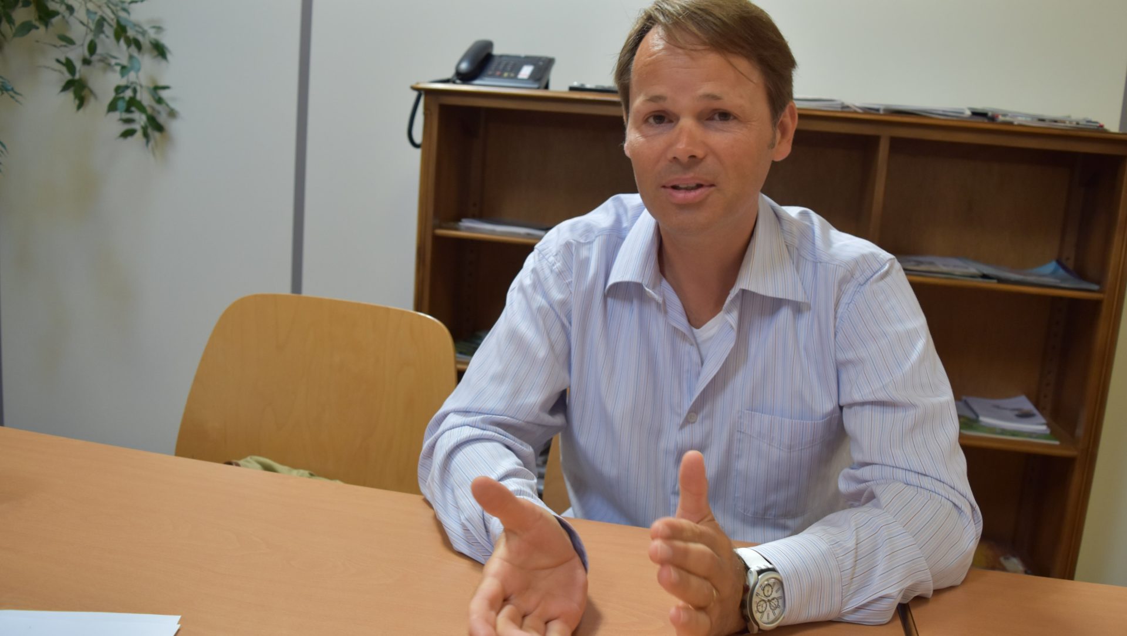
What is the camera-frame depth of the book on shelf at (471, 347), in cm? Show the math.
Edge pixels: (481, 330), (460, 360)
True size across the view ≈ 11.7 cm
Apparent size = √((481 - 460)² + (360 - 330)²) = 37 px
Focal length ≈ 820 px
Distance from the camera = focal length × true size / apparent size = 820 × 11.7 / 37 = 259.3 cm
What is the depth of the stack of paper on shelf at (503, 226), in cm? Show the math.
Edge pixels: (457, 223), (547, 232)
True size across the view ≈ 26.9 cm
Apparent size = √((547 - 457)² + (232 - 223)²) = 90 px
Distance from the camera = focal length × true size / apparent size = 820 × 26.9 / 90 = 245.1 cm
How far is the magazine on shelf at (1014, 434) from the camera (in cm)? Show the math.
Edge pixels: (959, 424), (1059, 443)
True size across the view ≈ 28.2 cm
Apparent size = √((1059 - 959)² + (443 - 424)²) = 102 px
Distance from the camera = focal length × true size / apparent size = 820 × 28.2 / 102 = 226.7 cm
